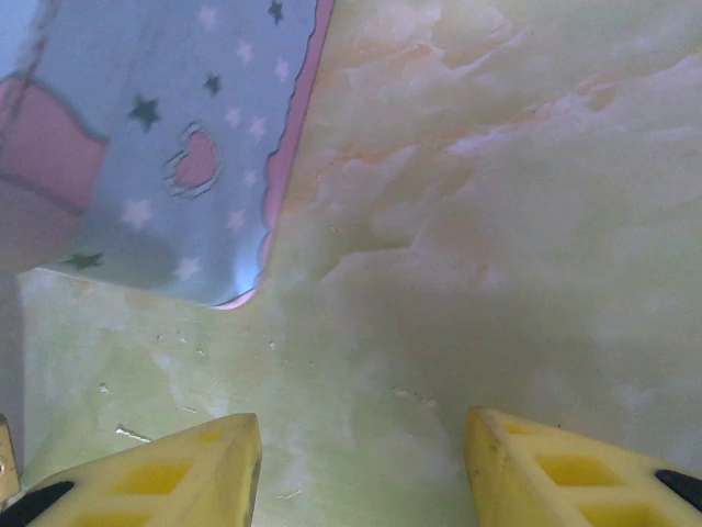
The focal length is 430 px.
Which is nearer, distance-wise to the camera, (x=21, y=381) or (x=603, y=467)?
(x=603, y=467)

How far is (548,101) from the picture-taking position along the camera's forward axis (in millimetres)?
108

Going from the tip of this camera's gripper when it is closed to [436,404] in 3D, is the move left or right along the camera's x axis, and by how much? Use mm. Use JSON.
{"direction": "right", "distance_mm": 18}

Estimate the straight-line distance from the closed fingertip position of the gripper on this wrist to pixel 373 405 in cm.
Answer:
1.3

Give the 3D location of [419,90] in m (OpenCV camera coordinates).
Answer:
(0.019, -0.050, 0.123)

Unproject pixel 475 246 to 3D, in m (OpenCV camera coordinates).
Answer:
(0.030, -0.004, 0.106)

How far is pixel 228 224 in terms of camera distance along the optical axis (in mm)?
106

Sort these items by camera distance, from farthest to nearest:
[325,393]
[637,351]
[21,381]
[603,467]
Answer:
[21,381] → [325,393] → [637,351] → [603,467]

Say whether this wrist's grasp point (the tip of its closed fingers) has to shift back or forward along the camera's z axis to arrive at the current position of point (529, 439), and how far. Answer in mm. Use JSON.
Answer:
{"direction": "back", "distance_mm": 19}

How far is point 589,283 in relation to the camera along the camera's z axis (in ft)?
0.312

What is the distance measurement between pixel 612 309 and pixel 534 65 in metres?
0.066

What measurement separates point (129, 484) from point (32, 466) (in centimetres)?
10.6

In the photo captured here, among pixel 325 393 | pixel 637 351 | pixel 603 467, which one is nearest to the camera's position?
pixel 603 467

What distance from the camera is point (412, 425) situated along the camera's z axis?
101 mm

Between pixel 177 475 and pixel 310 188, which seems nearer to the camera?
pixel 177 475

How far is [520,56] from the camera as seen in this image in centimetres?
11.4

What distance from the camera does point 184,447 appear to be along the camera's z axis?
2.94 inches

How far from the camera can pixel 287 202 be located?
0.426 feet

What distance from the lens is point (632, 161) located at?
0.098 meters

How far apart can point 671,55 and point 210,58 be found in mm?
107

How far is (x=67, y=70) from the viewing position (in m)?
0.065

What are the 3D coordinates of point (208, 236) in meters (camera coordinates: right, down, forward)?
(-0.034, -0.007, 0.101)

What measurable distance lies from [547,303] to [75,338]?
0.499ft

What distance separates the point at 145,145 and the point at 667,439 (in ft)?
0.381

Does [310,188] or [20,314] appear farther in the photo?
[20,314]

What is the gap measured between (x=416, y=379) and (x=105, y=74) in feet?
0.291

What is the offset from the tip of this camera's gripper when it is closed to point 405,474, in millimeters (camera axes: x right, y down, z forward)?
(10, 13, 6)
